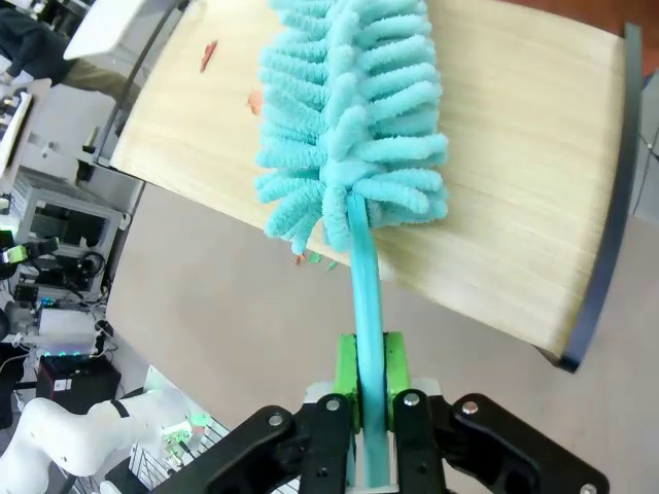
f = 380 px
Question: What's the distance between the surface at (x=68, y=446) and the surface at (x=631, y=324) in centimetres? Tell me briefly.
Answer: Around 89.6 centimetres, point to point.

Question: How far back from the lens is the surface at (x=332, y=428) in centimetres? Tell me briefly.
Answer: Close to 9.6 centimetres.

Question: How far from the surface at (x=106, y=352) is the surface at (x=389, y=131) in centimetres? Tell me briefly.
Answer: Somewhere around 239.3 centimetres.

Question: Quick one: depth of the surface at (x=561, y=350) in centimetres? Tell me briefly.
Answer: Looks like 13.4 centimetres.

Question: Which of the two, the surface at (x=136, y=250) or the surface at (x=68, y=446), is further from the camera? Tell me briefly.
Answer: Probably the surface at (x=136, y=250).

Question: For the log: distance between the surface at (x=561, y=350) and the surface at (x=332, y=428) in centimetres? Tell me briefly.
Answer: Around 10.7 centimetres, point to point.

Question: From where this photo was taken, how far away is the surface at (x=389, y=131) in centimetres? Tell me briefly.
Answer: 13.9 centimetres from the camera.

